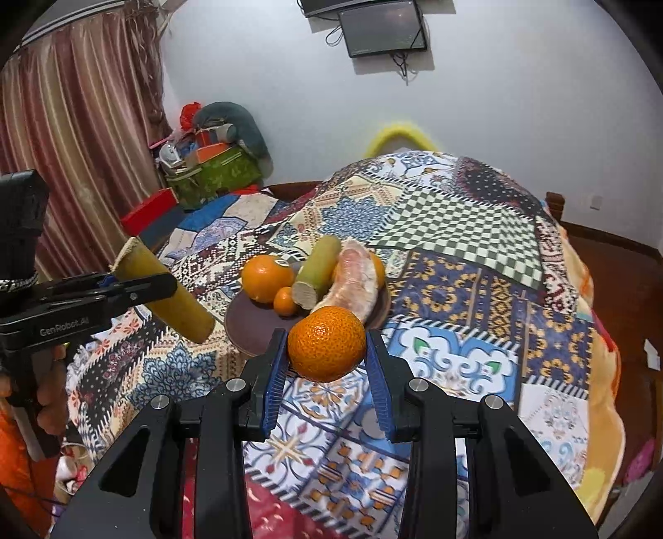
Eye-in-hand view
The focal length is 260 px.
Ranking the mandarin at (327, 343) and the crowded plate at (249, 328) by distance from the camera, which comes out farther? The crowded plate.
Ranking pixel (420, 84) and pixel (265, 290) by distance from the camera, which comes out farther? Pixel (420, 84).
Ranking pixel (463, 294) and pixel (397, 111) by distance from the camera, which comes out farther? Pixel (397, 111).
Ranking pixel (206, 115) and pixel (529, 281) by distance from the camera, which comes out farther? Pixel (206, 115).
